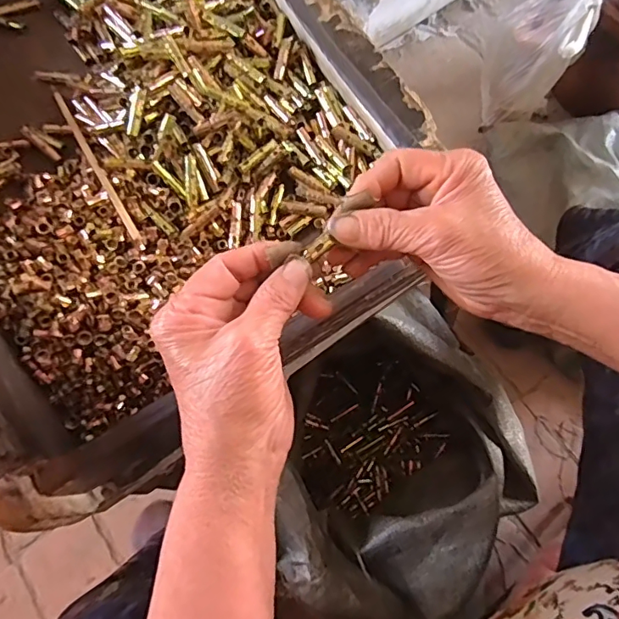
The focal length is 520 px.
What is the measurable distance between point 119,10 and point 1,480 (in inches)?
15.86

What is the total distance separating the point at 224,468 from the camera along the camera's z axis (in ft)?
0.839

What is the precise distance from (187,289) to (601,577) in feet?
1.053

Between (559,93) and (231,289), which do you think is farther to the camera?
(559,93)

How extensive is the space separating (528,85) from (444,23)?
306mm

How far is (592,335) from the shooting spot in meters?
0.280

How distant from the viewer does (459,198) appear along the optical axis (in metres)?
0.277

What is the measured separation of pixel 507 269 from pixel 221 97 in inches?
11.40

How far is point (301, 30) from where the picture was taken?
44.9 centimetres

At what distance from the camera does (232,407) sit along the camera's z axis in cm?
25.2

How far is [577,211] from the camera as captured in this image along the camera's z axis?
1.829 feet

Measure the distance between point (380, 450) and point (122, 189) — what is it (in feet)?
1.355

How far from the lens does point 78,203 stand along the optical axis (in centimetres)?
41.8

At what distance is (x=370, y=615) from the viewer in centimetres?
48.6

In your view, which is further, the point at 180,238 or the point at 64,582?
the point at 64,582

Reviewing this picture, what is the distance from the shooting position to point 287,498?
19.98 inches

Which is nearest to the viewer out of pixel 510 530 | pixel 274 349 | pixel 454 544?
pixel 274 349

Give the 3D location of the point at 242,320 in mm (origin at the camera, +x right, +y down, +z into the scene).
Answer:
(-31, 5, 264)

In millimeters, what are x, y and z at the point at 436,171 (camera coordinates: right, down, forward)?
(72, -78, 280)

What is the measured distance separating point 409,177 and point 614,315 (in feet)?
0.452

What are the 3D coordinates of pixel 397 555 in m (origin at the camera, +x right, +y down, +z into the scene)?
(0.090, 0.244, 0.520)

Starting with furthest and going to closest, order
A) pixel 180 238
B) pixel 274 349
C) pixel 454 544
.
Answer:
1. pixel 454 544
2. pixel 180 238
3. pixel 274 349

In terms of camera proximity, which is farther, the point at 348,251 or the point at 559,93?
the point at 559,93
